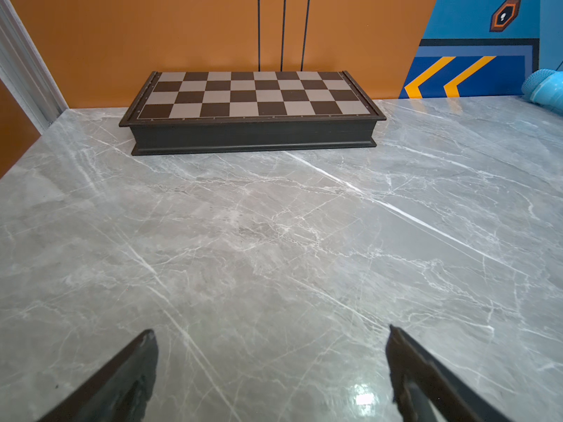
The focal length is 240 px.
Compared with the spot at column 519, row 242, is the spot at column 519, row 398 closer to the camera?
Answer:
Yes.
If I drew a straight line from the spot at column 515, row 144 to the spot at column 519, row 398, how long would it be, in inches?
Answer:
13.1
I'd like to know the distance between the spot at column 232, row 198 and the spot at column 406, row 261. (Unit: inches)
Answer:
6.8
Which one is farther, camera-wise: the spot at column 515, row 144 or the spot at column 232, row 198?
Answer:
spot at column 515, row 144
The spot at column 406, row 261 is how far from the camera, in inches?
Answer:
8.2
